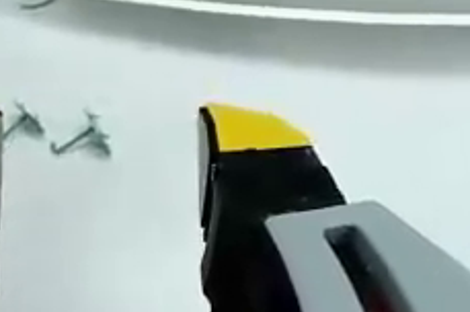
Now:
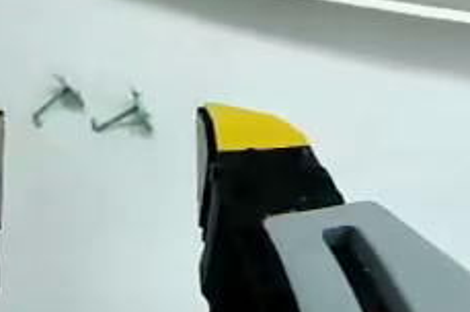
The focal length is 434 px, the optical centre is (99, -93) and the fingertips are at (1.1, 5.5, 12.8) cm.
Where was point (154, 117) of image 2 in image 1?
[111, 138]
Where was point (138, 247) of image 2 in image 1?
[103, 258]
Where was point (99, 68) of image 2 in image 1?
[58, 95]
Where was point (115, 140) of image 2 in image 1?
[74, 161]
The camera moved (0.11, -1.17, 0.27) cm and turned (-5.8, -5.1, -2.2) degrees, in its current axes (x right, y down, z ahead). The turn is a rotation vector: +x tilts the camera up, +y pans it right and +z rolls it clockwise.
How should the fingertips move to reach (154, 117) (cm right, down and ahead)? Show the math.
Match in image 1: (111, 138)
Lens distortion: too large to triangulate
Estimated depth ≈ 29.8 cm
Right of the camera ≈ 4.2 cm
Down from the camera ≈ 15.8 cm
Offset = (right, down, depth) − fingertips = (4.2, 15.8, 29.8) − (1.1, 5.5, 12.8) = (3.1, 10.3, 17.0) cm
Would closing now pinch that exact spot? no
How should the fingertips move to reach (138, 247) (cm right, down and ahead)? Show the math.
Match in image 1: (103, 258)
Lens distortion: too large to triangulate
Estimated depth ≈ 19.3 cm
Right of the camera ≈ 2.3 cm
Down from the camera ≈ 19.6 cm
Offset = (right, down, depth) − fingertips = (2.3, 19.6, 19.3) − (1.1, 5.5, 12.8) = (1.2, 14.1, 6.5) cm
Would closing now pinch that exact spot? no
